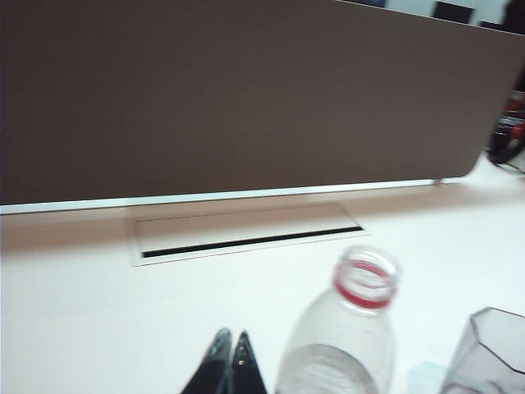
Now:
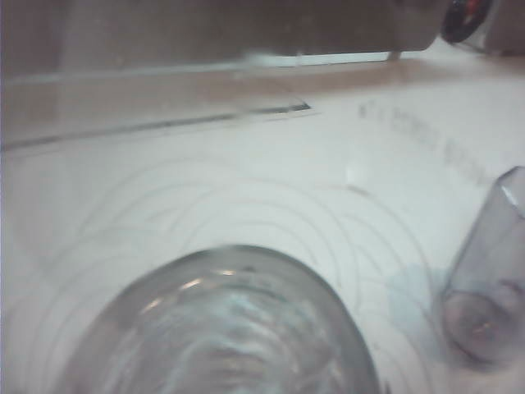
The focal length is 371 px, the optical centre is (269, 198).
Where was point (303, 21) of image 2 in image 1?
[360, 161]
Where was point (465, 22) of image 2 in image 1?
[509, 145]
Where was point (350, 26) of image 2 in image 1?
[398, 163]
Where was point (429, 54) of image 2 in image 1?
[469, 179]
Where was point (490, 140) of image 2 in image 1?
[511, 266]
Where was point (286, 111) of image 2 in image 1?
[344, 231]
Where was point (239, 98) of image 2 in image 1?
[309, 219]
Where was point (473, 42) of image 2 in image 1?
[516, 165]
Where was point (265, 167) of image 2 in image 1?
[327, 279]
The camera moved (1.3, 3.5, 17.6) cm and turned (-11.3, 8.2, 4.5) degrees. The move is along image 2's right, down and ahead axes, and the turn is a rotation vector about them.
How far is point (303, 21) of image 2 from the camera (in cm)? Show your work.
Match in image 1: (360, 161)
Lens distortion: small
Without the rotation = (360, 161) rotated by (11.3, -8.2, -4.5) degrees = (302, 81)
Disparity in y = 81 - 21 = 60 px
Pixels from centre = 81 - 198 = -117 px
Depth = (focal length * move down - pixels from centre * move ahead) / disparity = (371 * 3.5 - (-117) * 17.6) / 60 = (1298.5 - (-2059.2)) / 60 = 3357.7 / 60 = 56.0 cm
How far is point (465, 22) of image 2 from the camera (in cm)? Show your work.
Match in image 1: (509, 145)
Lens distortion: small
Without the rotation = (509, 145) rotated by (11.3, -8.2, -4.5) degrees = (442, 58)
Disparity in y = 58 - 22 = 36 px
Pixels from centre = 58 - 198 = -140 px
Depth = (focal length * move down - pixels from centre * move ahead) / disparity = (371 * 3.5 - (-140) * 17.6) / 36 = (1298.5 - (-2464)) / 36 = 3762.5 / 36 = 104.5 cm
